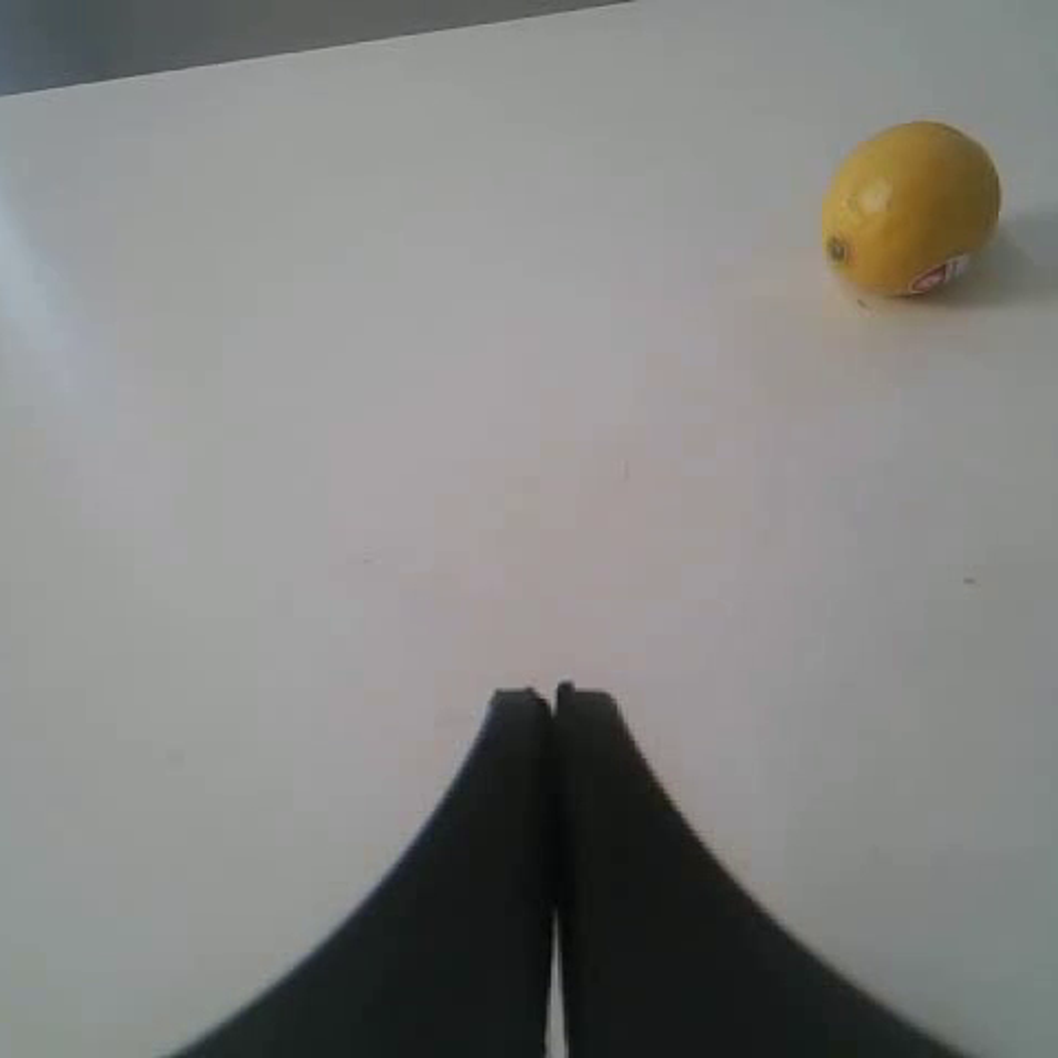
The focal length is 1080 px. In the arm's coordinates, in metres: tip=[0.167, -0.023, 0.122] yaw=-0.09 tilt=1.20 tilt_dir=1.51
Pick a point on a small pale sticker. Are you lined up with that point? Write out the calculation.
Small pale sticker: at (944, 276)
Going straight down, the gripper lands: below the picture
Error right in the picture ≈ 0.132 m
Error up in the picture ≈ 0.265 m
Picture right, in the arm's axes = (cos(yaw), sin(yaw)) = (cos(-0.09), sin(-0.09)) = (0.996, -0.090)
Picture up, in the arm's axes = (-sin(yaw), cos(yaw)) = (0.090, 0.996)
Move = error right × picture right + error up × picture up = 0.132 × (0.996, -0.090) + 0.265 × (0.090, 0.996) = (0.155, 0.252) m
Goal = tip + move = (0.167, -0.023) + (0.155, 0.252) = (0.322, 0.229) m
Distance to move = √(0.155² + 0.252²) = 0.296 m
Lined up (within 0.02 m)? 0.296 ≥ 0.02, so no
